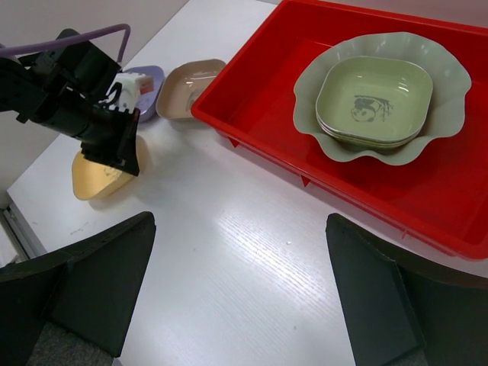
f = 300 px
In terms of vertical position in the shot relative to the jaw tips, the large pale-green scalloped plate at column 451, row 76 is further up.
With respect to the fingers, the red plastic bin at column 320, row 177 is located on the right.
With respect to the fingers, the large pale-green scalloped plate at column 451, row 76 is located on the right.
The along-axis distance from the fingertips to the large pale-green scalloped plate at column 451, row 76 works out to 27.1 cm.
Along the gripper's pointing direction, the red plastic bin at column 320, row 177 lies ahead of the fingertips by 15.6 cm.
